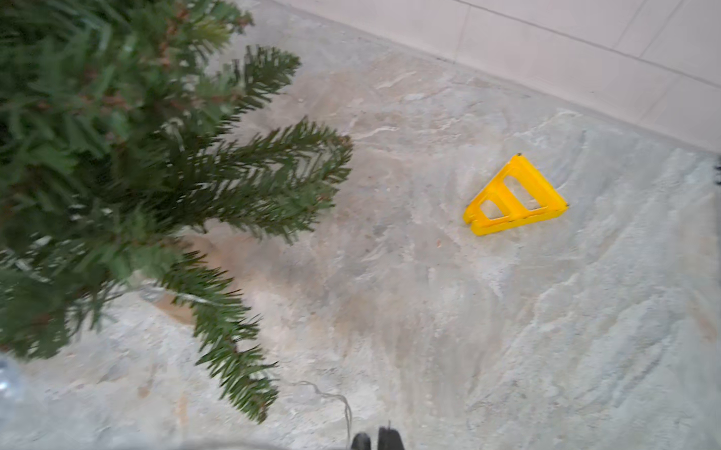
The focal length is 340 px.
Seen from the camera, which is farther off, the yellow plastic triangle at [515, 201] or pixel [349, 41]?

pixel [349, 41]

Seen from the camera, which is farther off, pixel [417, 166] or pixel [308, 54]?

pixel [308, 54]

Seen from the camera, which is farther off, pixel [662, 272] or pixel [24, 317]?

pixel [662, 272]

